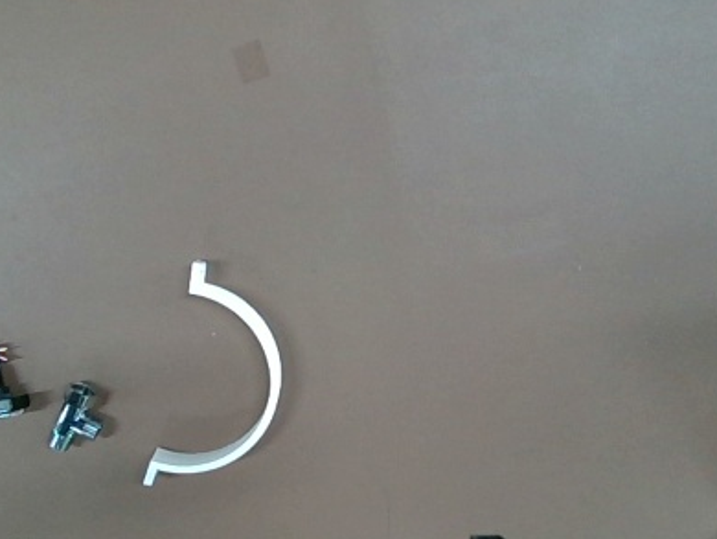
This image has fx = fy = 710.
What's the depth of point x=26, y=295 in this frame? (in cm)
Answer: 58.0 centimetres
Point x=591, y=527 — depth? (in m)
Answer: 0.618 metres
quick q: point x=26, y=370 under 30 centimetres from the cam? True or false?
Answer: false
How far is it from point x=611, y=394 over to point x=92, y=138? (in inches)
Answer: 18.8 inches
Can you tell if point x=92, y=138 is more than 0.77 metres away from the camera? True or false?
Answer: false
